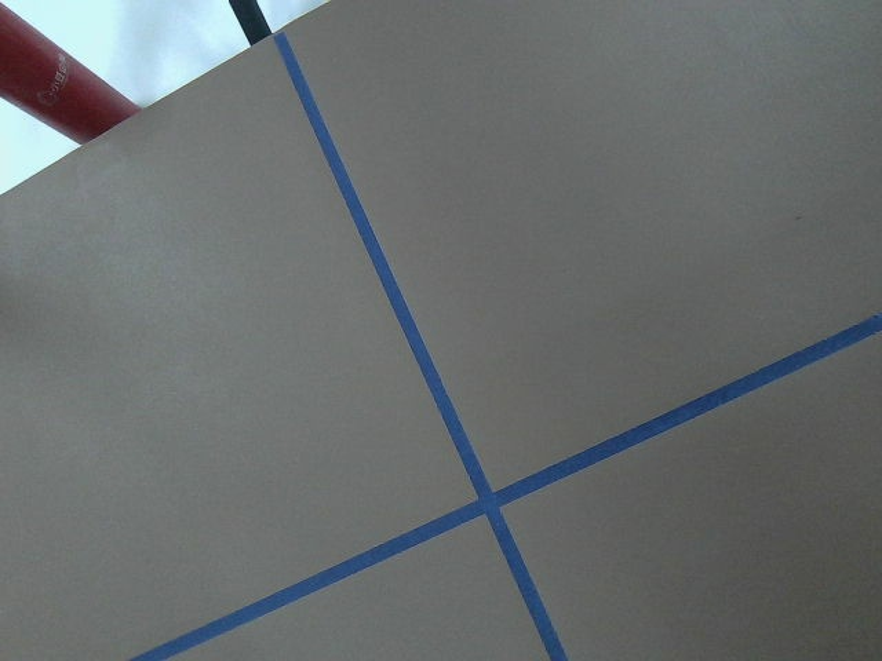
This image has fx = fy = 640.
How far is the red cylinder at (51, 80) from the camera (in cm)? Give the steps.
Real span: about 6.2 cm
Edge pixels: (27, 112), (71, 55)
Apparent span = sqrt((71 - 27)^2 + (112 - 55)^2) = 72 px
Depth = focal length * real span / apparent span = 640 * 6.2 / 72 = 55.1 cm
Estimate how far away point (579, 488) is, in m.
0.411
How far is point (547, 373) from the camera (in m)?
0.426
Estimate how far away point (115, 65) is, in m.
0.656
